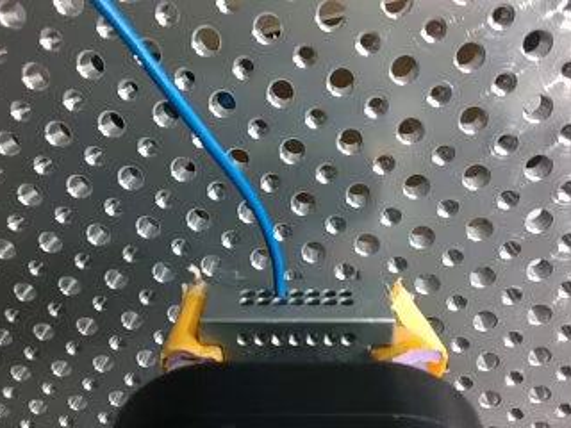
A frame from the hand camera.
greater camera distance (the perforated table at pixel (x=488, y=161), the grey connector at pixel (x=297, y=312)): perforated table
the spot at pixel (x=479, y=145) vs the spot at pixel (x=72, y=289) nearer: spot at pixel (x=479, y=145)
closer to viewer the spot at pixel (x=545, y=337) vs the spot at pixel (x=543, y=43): spot at pixel (x=543, y=43)
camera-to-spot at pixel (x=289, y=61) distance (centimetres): 17.4
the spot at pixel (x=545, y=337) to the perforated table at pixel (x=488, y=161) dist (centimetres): 8.0
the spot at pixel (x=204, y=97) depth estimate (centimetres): 18.2
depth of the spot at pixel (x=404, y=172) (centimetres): 18.7
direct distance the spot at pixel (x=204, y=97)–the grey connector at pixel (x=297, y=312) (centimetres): 9.1
